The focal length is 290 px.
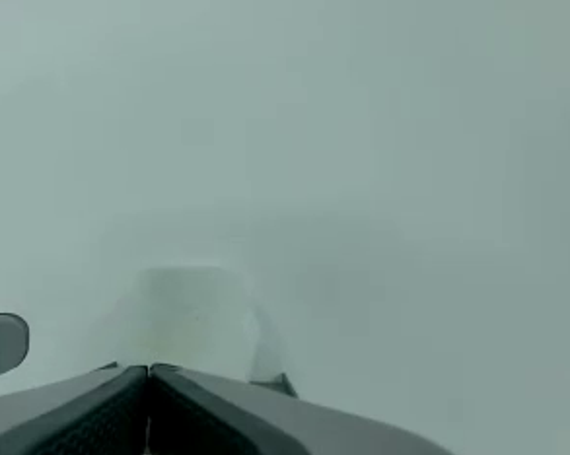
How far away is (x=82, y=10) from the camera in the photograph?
1.254 feet

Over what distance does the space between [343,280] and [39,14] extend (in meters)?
0.734

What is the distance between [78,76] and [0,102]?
16.9 centimetres

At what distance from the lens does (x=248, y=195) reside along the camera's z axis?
12.77 inches

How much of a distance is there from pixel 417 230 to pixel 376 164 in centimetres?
8.4

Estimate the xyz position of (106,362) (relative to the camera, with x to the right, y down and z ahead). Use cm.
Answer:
(-17.7, 15.1, 25.7)

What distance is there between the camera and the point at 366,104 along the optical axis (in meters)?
0.374

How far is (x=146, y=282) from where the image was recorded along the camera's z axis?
0.285 meters

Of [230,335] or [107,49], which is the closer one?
[230,335]

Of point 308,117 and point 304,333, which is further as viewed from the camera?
point 308,117

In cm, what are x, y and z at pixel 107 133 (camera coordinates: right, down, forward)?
(-22.2, -12.7, 32.3)

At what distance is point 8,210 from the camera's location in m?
0.276

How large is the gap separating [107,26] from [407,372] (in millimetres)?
642

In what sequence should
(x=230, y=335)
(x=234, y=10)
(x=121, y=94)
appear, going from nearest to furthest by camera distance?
(x=230, y=335)
(x=121, y=94)
(x=234, y=10)

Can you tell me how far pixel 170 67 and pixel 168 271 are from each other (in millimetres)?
286

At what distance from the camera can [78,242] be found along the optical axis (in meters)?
0.284

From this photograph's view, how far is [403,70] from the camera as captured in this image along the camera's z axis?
0.397 meters

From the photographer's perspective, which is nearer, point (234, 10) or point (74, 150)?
point (74, 150)

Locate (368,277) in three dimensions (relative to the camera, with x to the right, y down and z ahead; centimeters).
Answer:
(8.6, 5.0, 32.0)

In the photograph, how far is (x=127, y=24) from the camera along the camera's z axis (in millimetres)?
377

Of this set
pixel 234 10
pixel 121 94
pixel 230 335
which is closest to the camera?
pixel 230 335

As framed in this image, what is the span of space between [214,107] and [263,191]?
127 millimetres

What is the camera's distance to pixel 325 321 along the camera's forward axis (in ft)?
0.993
